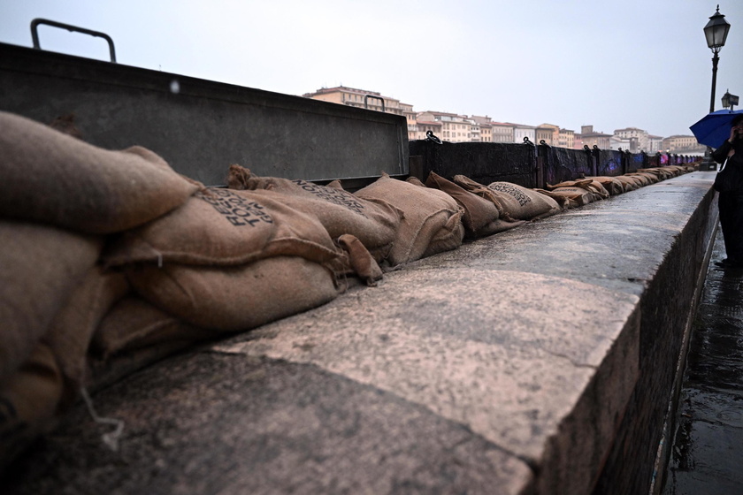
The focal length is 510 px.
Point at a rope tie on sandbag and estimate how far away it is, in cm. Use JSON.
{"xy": [100, 420], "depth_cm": 74.6}
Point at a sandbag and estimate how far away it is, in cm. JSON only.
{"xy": [225, 232], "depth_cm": 93.6}
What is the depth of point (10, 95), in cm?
112.0
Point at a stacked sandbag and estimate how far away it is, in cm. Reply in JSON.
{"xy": [231, 260], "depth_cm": 93.9}
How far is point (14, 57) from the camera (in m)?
1.114
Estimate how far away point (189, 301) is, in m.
0.873
